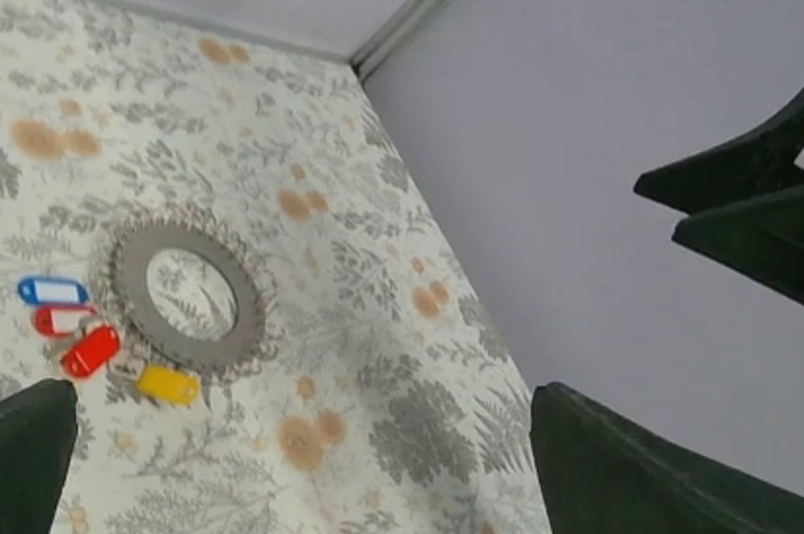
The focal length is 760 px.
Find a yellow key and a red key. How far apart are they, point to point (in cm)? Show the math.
Yellow key: at (170, 384), depth ≈ 52.1 cm
Red key: at (88, 355), depth ≈ 50.7 cm
Difference in the image plane ≈ 5.6 cm
Depth difference = 52.1 − 50.7 = 1.4 cm
Straight-line distance = √(difference in the image plane² + depth difference²) = √(5.6² + 1.4²) = 5.8 cm
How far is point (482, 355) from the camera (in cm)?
84.4
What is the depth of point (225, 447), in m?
0.55
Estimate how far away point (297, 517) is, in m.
0.56
